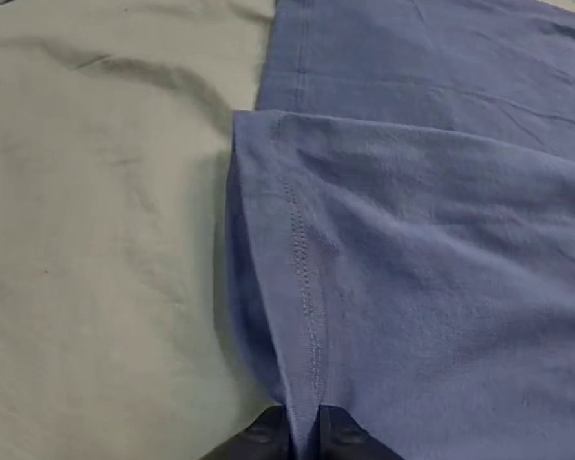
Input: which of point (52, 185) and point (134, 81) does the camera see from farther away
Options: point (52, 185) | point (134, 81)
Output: point (134, 81)
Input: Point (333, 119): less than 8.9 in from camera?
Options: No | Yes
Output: Yes
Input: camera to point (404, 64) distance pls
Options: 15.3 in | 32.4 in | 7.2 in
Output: 7.2 in
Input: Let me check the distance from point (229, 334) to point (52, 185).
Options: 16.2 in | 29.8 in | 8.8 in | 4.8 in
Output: 4.8 in
